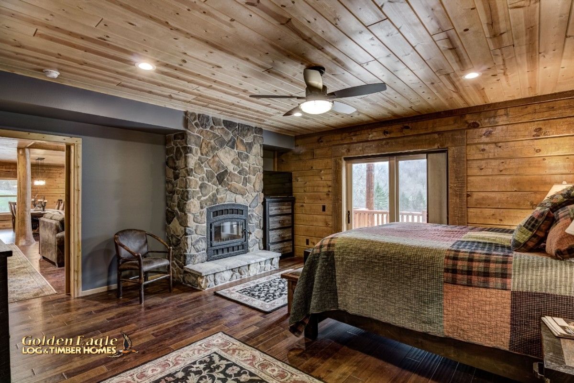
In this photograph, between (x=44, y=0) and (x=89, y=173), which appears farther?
(x=89, y=173)

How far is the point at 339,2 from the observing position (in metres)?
1.82

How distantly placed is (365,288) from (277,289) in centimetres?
198

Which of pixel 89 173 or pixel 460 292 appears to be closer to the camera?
pixel 460 292

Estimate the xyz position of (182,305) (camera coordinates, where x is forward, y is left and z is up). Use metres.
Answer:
(3.48, 1.21, -1.33)

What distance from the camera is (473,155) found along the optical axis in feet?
13.5

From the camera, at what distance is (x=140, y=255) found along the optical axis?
3631 mm

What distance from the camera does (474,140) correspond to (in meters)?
4.11

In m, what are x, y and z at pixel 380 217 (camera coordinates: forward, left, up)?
(5.09, -1.60, -0.44)

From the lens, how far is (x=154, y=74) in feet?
9.50

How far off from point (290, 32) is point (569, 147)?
357 centimetres

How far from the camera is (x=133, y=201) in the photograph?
4312mm

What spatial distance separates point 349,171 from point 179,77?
3436 mm

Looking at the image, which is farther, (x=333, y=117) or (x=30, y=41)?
(x=333, y=117)

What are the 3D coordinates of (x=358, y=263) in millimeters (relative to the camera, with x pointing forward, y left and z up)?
(2297, -547, -553)

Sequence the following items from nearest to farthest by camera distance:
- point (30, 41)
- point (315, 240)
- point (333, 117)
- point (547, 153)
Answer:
1. point (30, 41)
2. point (547, 153)
3. point (333, 117)
4. point (315, 240)

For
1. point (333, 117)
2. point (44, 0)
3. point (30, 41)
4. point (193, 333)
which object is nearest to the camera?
point (44, 0)

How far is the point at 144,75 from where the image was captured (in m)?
2.93

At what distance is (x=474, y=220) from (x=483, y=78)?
6.44ft

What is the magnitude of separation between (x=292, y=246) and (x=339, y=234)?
3643 millimetres

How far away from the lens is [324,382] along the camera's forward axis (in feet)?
6.73

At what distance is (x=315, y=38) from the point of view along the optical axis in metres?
2.23

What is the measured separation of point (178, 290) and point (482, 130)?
4626 mm
